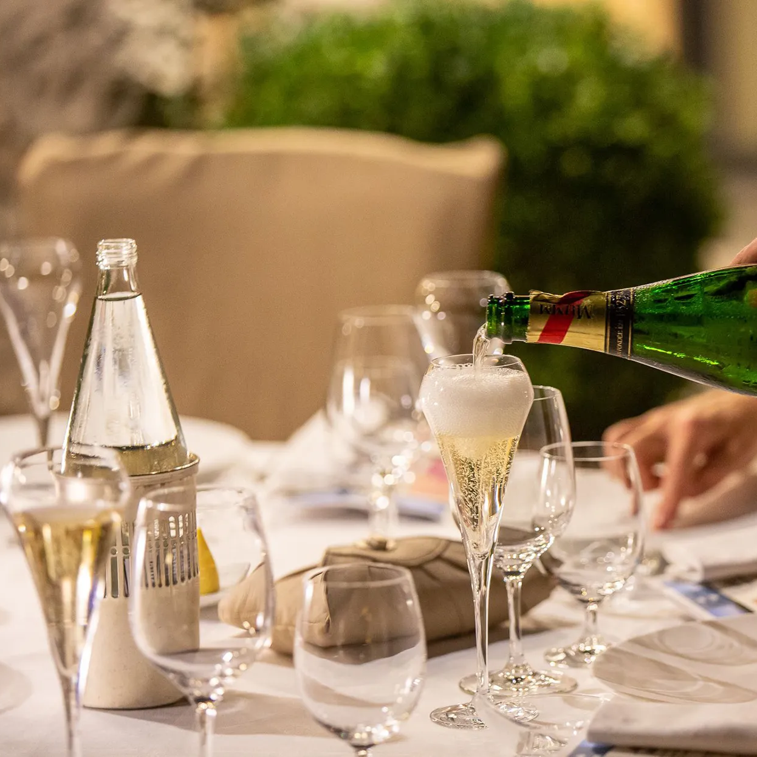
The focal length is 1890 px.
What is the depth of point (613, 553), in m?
1.232
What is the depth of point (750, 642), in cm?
119.3
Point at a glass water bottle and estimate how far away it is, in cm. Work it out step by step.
Position in the image: (150, 464)
Edges: (119, 240), (150, 706)
Apparent size = √((150 - 119)² + (706 - 240)²) = 467 px
Actual size ≈ 27.9 cm
Distance = focal length × actual size / apparent size = 1890 × 27.9 / 467 = 112.9 cm
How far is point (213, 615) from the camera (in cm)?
100.9
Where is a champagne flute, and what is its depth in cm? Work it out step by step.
Position in the image: (476, 471)
Edges: (472, 726), (483, 359)
Apparent size = √((483 - 472)² + (726 - 359)²) = 367 px
Actual size ≈ 21.8 cm
Distance = focal length × actual size / apparent size = 1890 × 21.8 / 367 = 112.3 cm
